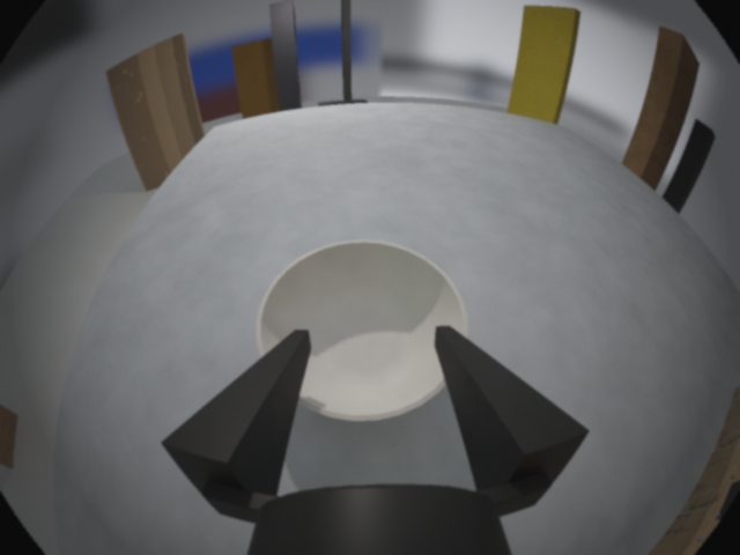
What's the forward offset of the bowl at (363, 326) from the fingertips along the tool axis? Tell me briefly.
Close to 0.052 meters.

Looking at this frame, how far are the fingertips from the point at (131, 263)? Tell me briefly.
0.342 meters from the fingertips.

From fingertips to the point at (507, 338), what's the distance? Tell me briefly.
0.124 meters away.

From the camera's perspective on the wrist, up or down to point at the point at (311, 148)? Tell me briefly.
Up, in the camera frame.

